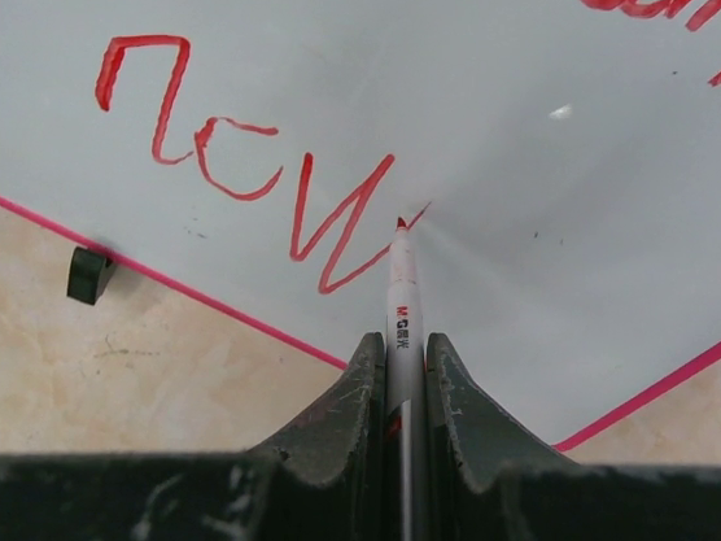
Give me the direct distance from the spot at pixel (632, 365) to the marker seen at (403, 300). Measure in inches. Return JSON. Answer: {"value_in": 4.7}
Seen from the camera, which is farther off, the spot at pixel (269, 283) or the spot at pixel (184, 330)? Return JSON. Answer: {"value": "spot at pixel (184, 330)"}
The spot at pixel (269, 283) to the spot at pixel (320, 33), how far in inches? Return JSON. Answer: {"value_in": 4.8}
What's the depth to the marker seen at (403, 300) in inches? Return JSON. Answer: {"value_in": 6.0}
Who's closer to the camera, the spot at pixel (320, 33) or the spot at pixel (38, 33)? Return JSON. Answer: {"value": "spot at pixel (320, 33)"}
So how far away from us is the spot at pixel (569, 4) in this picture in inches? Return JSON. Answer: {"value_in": 5.2}
